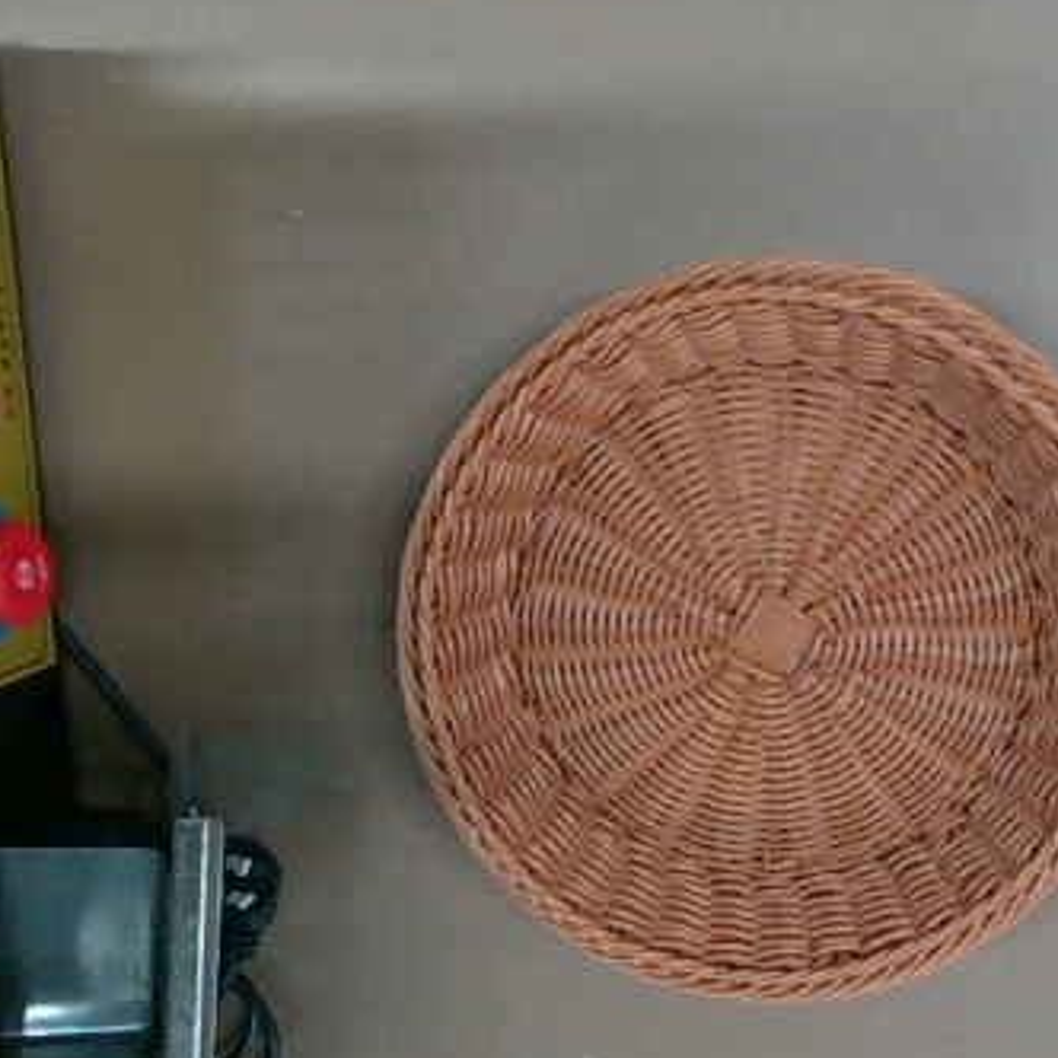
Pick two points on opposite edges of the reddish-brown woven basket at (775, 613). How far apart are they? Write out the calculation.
Physical size ≈ 28.8 cm
Edges: (777, 262), (777, 999)
Apparent size = 999 − 262 = 737 px
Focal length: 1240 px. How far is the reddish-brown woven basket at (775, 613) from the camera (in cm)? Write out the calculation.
Depth = focal length × physical size ÷ apparent size = 1240 × 28.8 ÷ 737 = 48.5 cm
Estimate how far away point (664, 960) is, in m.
0.52
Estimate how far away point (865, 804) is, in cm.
53.4
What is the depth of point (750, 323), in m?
0.46
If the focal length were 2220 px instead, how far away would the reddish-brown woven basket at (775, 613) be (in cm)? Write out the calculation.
Depth = focal length × physical size ÷ apparent size = 2220 × 28.8 ÷ 737 = 86.8 cm
